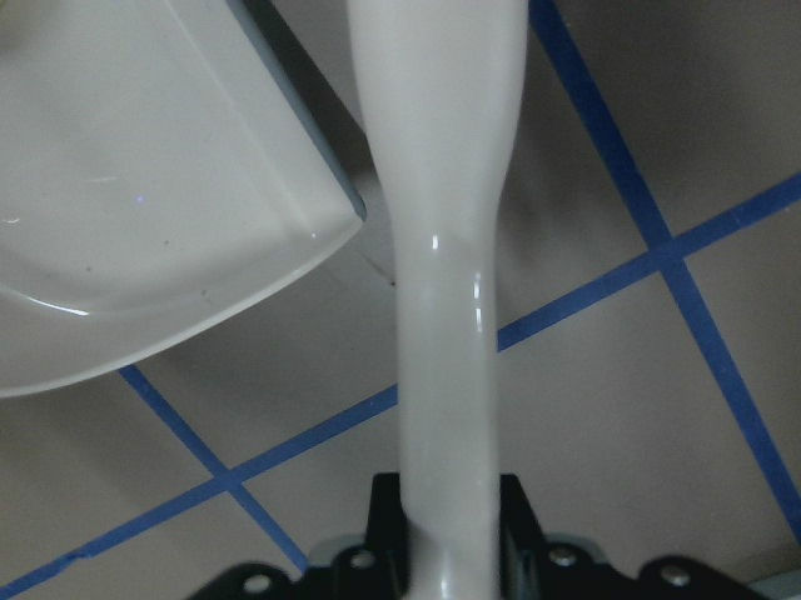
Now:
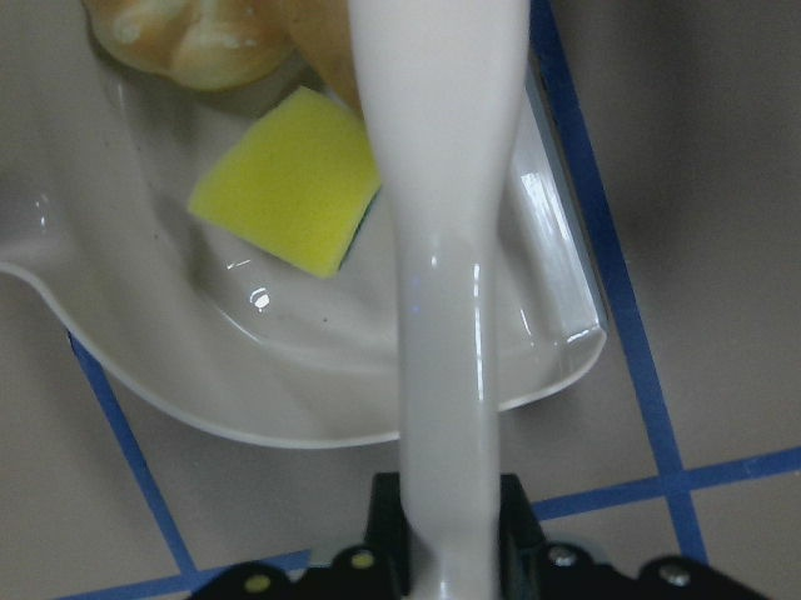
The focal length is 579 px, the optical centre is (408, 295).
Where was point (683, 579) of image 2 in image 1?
on the gripper
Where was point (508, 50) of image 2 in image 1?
moved
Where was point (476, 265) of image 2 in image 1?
moved
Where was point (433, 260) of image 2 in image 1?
moved
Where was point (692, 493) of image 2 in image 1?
[686, 259]
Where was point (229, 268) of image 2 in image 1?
moved
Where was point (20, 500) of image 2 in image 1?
[39, 450]
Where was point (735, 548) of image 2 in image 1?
[739, 304]
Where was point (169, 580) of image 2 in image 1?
[204, 486]
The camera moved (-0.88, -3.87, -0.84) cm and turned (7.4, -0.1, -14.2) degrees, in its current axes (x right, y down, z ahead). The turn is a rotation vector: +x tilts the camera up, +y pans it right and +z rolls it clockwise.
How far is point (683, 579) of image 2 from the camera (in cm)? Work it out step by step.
Match in image 1: it moves with the camera, so can't triangulate
Depth by eye: about 10.2 cm
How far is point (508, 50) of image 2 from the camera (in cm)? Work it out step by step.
Match in image 1: it moved, so can't triangulate
Depth by eye: about 12.6 cm
